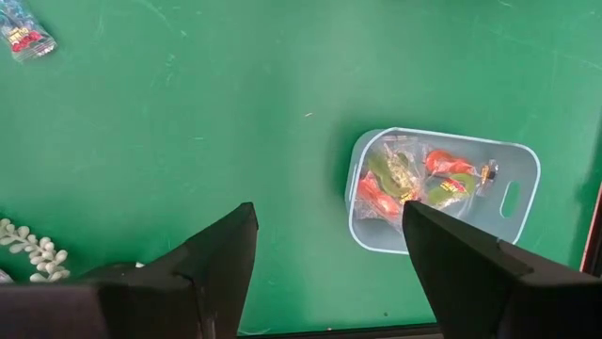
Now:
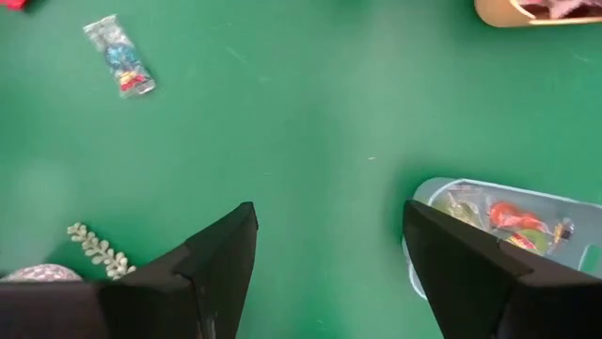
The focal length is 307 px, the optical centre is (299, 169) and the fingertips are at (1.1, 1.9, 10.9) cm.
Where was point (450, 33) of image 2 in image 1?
out of view
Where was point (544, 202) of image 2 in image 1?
[472, 146]
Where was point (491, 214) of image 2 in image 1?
[426, 162]
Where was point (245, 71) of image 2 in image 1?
[165, 26]
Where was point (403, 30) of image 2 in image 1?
out of view
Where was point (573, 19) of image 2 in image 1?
out of view
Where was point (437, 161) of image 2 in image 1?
[373, 112]
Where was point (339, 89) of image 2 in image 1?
[270, 43]
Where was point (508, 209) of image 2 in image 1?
[442, 156]
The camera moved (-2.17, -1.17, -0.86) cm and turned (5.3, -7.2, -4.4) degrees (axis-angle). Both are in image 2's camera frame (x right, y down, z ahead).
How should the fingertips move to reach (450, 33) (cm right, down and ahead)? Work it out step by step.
In image 1: out of view, so can't triangulate
Estimated depth ≈ 27.0 cm
Right of the camera ≈ 13.4 cm
Down from the camera ≈ -12.1 cm
Offset = (right, down, depth) - fingertips = (13.4, -12.1, 27.0) - (1.1, 1.9, 10.9) = (12.3, -14.0, 16.1) cm
Between the fingers? no
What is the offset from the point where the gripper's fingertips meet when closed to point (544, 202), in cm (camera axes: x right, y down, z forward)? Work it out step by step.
In image 1: (472, 146)
Lens distortion: small
Corrected for the turn = (472, 146) rotated by (-5.3, 7.2, 4.4) degrees = (527, 190)
Shift in x = 527 - 544 = -17 px
Pixels from centre = 527 - 299 = 228 px
Depth = (focal length · move right - pixels from centre · move ahead) / shift = (307 · (-2.17) - 228 · (-0.86)) / (-17) = (-666.19 - (-196.08)) / (-17) = -470.11 / (-17) = 27.7 cm
Right of the camera ≈ 22.4 cm
Down from the camera ≈ 3.1 cm
Offset = (right, down, depth) - fingertips = (22.4, 3.1, 27.7) - (1.1, 1.9, 10.9) = (21.3, 1.2, 16.8) cm
Between the fingers? no
